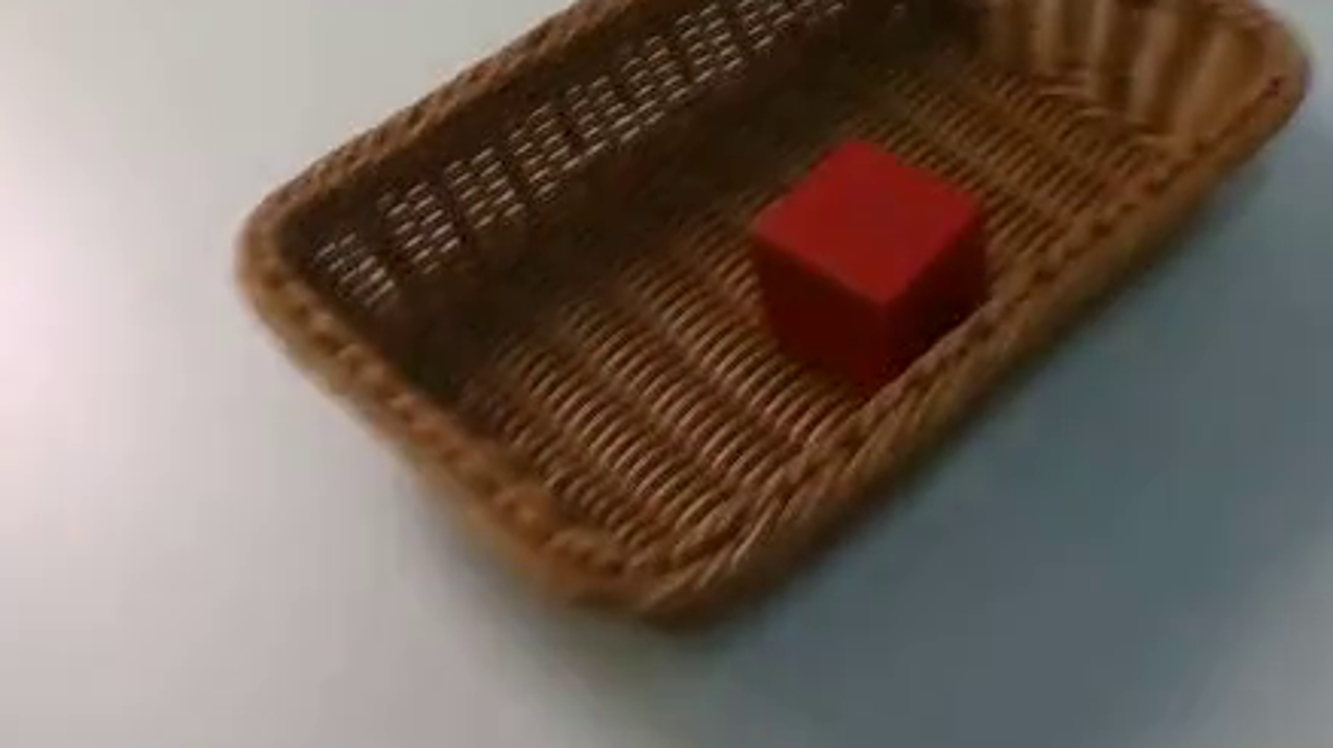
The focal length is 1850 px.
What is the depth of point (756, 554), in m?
0.458
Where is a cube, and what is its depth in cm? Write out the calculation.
Position in the image: (865, 256)
Edges: (779, 339), (954, 183)
Span in pixels = √((954 − 779)² + (339 − 183)²) = 234 px
Actual span ≈ 7.1 cm
Depth = focal length × actual span ÷ span in pixels = 1850 × 7.1 ÷ 234 = 56.1 cm
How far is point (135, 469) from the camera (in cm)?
55.5
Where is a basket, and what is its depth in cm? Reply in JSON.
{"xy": [576, 89], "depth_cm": 60.1}
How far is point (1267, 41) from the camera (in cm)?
56.7
